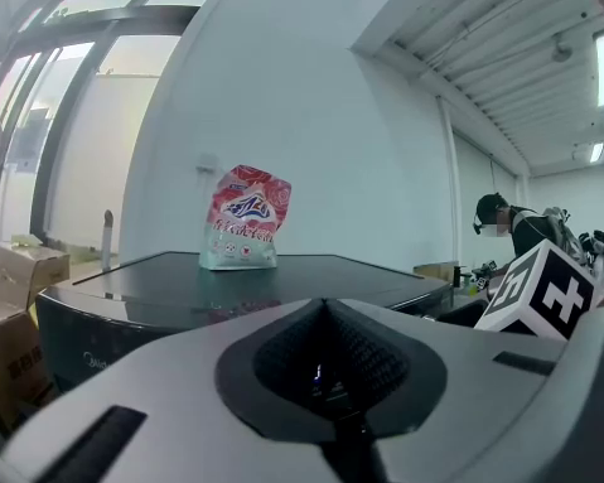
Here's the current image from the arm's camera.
Operator: From the camera's viewpoint, is the surface at x=245, y=144 closer in than the surface at x=385, y=139?
Robot: yes
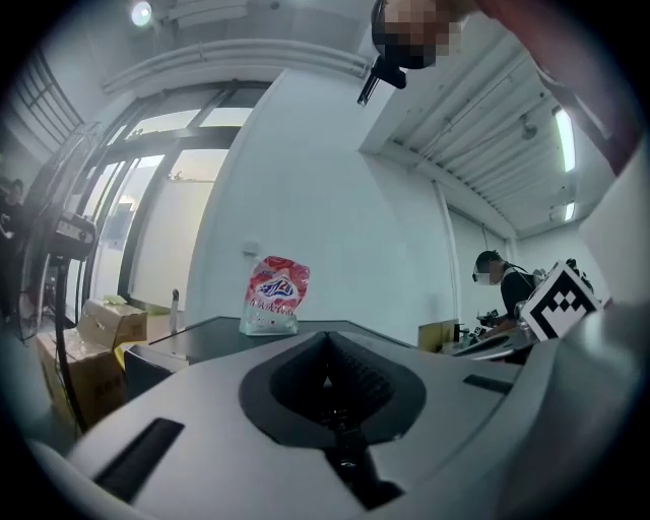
Operator: From the camera's viewpoint, is the surface at x=442, y=178 closer in than the surface at x=461, y=211?
Robot: yes
